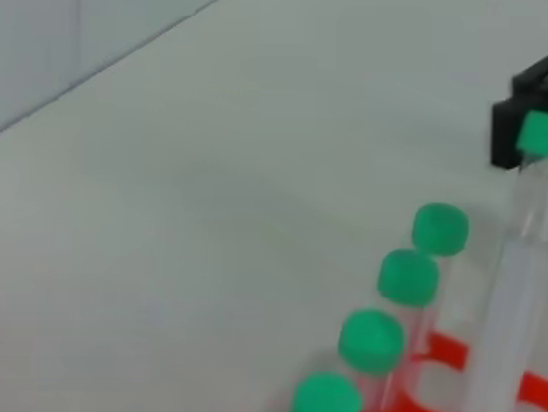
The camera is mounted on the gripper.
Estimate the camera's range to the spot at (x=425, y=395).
Estimated at 429 millimetres.
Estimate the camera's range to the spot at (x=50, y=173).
Estimated at 583 millimetres.
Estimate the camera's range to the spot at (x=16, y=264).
Estimated at 523 millimetres.
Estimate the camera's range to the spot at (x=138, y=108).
Estimated at 648 millimetres.
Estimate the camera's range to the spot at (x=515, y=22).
Estimated at 818 millimetres.
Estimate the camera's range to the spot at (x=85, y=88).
Estimated at 655 millimetres.
